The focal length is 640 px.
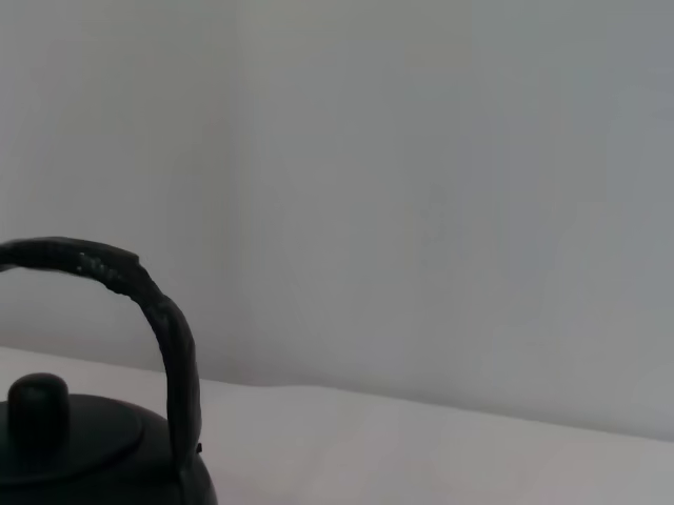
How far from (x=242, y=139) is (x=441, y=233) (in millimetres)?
181

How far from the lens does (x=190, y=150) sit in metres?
0.541

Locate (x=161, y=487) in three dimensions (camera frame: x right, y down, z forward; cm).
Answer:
(-6.4, 8.2, 22.5)

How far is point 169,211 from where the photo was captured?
555 mm

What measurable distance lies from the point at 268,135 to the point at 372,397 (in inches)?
9.03

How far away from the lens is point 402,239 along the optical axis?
509mm

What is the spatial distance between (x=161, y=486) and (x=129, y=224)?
0.379 meters

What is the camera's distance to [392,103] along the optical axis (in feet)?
1.613

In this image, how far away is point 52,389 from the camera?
0.232 meters

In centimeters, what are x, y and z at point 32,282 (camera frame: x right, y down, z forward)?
(-29.1, 2.7, 60.0)

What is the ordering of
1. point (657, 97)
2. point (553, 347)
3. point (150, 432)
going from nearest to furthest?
point (150, 432), point (657, 97), point (553, 347)

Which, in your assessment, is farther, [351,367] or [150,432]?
[351,367]

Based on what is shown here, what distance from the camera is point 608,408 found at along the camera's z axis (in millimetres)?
497

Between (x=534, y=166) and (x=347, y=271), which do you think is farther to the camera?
(x=347, y=271)

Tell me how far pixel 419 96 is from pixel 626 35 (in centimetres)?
14.6

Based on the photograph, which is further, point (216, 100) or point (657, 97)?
point (216, 100)

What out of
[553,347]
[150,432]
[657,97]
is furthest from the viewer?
[553,347]

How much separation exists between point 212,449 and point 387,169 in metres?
0.243

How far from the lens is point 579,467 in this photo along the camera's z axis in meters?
0.422

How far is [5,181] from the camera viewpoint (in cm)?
58.9

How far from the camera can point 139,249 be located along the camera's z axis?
0.569 meters

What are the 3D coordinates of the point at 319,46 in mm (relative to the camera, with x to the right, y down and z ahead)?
(-19, -161, 498)

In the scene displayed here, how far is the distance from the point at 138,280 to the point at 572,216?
0.350 m
